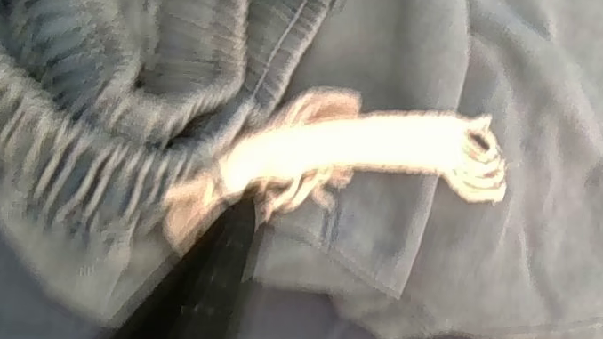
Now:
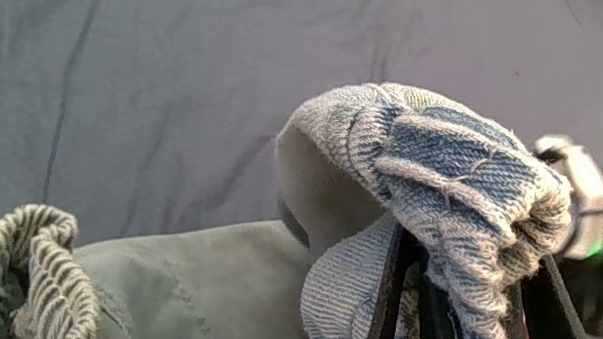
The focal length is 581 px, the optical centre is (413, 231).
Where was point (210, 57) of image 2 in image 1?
out of view
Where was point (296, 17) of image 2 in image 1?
out of view
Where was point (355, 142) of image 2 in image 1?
moved
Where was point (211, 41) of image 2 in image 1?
out of view
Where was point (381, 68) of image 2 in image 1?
out of view
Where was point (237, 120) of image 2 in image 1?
out of view
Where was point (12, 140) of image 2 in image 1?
out of view
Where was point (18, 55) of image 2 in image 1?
out of view
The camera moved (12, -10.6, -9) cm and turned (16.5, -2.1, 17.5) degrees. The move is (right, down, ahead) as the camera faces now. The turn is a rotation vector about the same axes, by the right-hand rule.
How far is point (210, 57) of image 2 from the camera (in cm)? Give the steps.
In image 1: out of view, so can't triangulate
Estimated depth ~ 49.4 cm
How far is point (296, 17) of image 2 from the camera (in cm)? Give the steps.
In image 1: out of view, so can't triangulate
Estimated depth ~ 55.3 cm
